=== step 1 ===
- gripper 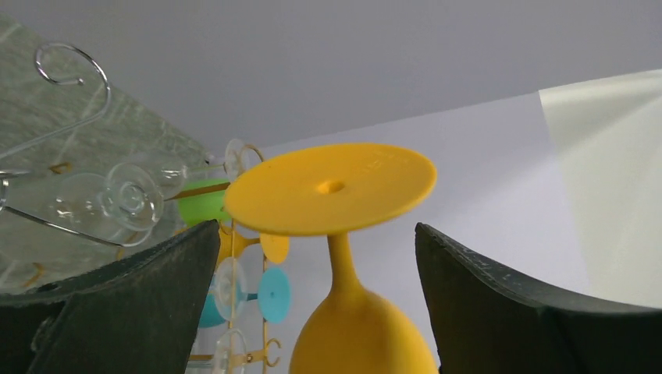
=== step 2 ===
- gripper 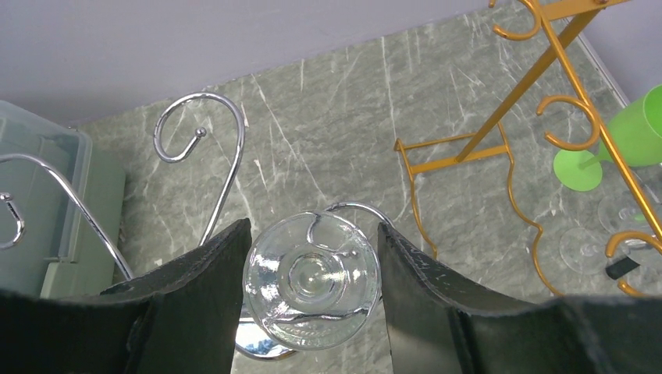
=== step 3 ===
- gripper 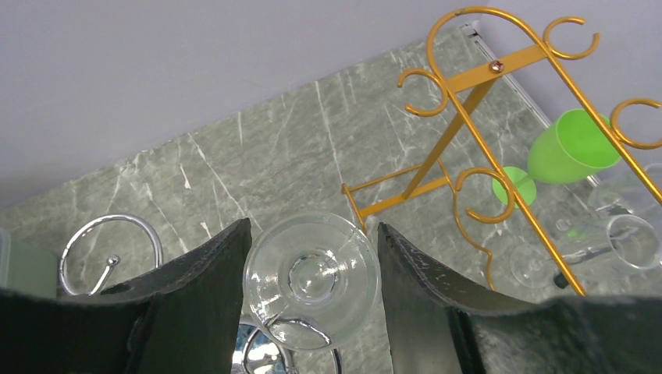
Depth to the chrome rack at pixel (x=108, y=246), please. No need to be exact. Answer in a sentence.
Seen from the camera, the chrome rack at pixel (x=108, y=246) lies at a depth of 50 cm.
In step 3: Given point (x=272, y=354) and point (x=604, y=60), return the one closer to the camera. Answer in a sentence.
Between point (x=272, y=354) and point (x=604, y=60), the lens is nearest to point (x=272, y=354).
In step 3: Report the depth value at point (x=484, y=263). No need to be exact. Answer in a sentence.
Point (x=484, y=263) sits 51 cm from the camera.
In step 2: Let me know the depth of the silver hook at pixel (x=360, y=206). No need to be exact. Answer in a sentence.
As far as I can tell, the silver hook at pixel (x=360, y=206) is 51 cm from the camera.
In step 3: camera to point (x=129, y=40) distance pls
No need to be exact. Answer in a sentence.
The z-distance from the camera to point (x=129, y=40) is 39 cm.
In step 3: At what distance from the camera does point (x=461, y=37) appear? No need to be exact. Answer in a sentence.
Point (x=461, y=37) has a depth from the camera of 67 cm.
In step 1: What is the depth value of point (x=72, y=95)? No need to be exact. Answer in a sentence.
In camera coordinates, point (x=72, y=95) has a depth of 59 cm.
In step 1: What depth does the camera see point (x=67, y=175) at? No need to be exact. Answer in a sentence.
The depth of point (x=67, y=175) is 56 cm.
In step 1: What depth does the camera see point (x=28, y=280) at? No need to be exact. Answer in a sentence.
The estimated depth of point (x=28, y=280) from the camera is 48 cm.
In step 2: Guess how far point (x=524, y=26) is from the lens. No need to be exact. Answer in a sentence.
Looking through the camera, point (x=524, y=26) is about 61 cm away.
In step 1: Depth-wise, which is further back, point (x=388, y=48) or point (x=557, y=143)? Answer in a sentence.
Of point (x=388, y=48) and point (x=557, y=143), the more remote from the camera is point (x=557, y=143).
